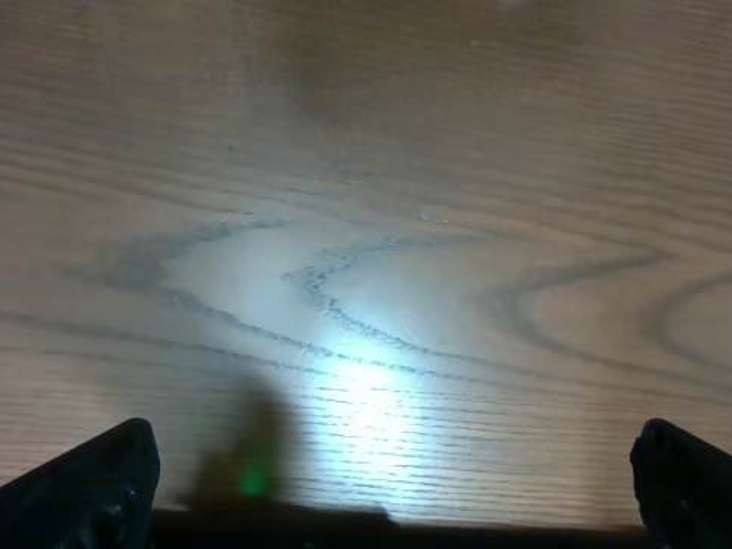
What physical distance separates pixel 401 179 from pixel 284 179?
0.061 metres

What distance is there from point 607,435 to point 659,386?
0.045 m

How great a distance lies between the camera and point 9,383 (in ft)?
0.917

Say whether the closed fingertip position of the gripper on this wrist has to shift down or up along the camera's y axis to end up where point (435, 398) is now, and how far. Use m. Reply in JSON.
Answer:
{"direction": "down", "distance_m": 0.041}

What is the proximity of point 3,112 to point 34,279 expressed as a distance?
8.3 centimetres

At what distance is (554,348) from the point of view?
0.292 m

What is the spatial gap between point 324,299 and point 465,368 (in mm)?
94

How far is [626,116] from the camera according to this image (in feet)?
0.839

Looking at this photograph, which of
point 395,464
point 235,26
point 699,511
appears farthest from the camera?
point 395,464

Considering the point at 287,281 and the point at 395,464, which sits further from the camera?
the point at 395,464

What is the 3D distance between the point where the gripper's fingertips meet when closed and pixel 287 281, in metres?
0.185

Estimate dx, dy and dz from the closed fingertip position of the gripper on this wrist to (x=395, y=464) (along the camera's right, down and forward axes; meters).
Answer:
(0.015, 0.085, 0.213)

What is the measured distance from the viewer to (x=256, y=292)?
0.272m

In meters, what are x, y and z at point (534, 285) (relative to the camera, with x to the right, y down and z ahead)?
(0.097, 0.007, 0.280)

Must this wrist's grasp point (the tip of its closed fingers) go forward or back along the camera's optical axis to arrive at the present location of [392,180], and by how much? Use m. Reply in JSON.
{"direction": "forward", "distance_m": 0.164}

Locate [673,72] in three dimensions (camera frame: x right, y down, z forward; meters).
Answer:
(0.161, -0.106, 0.250)

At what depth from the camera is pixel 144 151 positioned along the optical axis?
24.9cm

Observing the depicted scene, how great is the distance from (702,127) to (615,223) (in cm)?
6.8

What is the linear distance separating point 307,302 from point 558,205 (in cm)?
14.8

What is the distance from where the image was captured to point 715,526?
0.065m

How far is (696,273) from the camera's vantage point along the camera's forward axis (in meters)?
0.283

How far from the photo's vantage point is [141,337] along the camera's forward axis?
276mm

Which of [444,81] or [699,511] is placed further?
[444,81]

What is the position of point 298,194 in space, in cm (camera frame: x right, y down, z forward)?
(-3.5, -4.1, 25.9)

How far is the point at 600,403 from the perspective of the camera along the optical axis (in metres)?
0.304

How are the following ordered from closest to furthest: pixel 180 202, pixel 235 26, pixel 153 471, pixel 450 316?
pixel 153 471
pixel 235 26
pixel 180 202
pixel 450 316

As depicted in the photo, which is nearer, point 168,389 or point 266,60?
point 266,60
